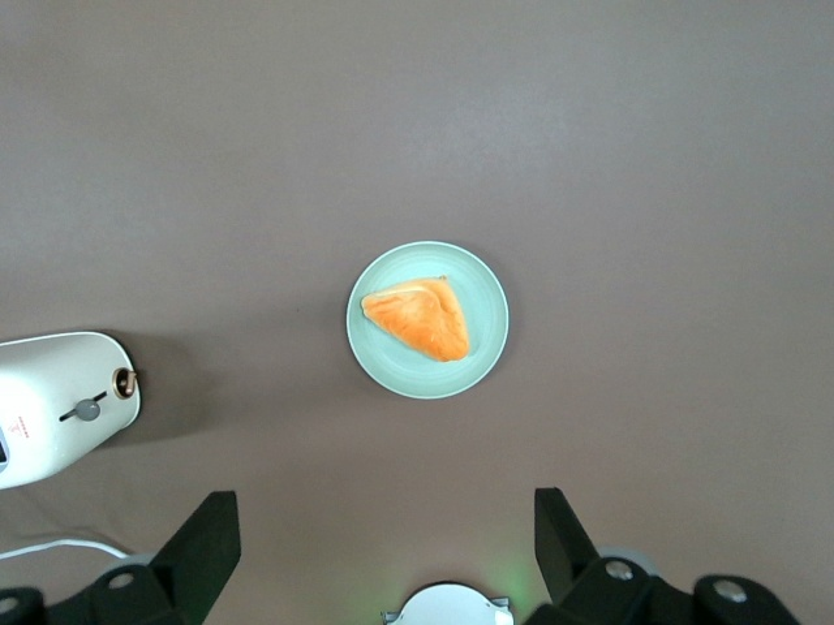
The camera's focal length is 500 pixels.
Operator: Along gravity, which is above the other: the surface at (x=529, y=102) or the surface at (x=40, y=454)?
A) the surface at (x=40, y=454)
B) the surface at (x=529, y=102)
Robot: A) the surface at (x=40, y=454)
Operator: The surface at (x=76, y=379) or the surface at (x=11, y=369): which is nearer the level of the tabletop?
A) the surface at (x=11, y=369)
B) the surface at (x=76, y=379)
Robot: B) the surface at (x=76, y=379)
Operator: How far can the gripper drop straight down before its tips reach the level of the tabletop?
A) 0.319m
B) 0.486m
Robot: B) 0.486m
